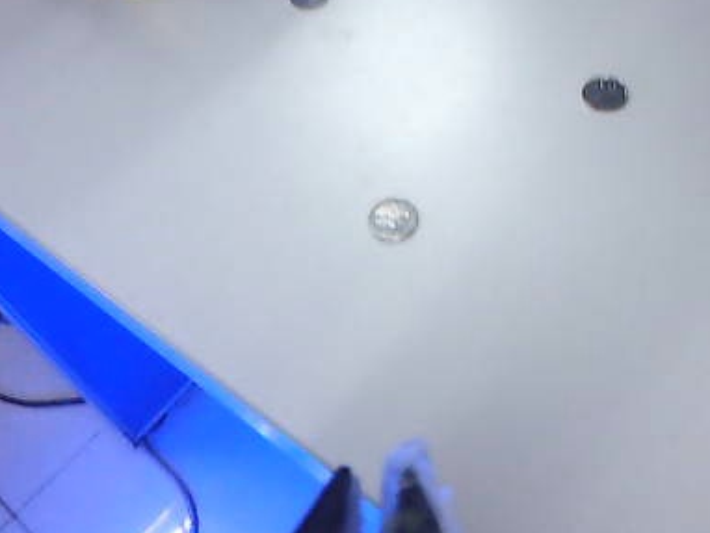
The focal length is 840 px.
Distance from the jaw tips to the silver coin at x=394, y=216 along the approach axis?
Only counting the approach direction, the silver coin at x=394, y=216 is forward of the fingertip plane by 7.7 inches.
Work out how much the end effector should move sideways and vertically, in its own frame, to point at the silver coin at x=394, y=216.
To center the silver coin at x=394, y=216 on the tool axis, the gripper moves 0.7 inches left and 4.2 inches down.
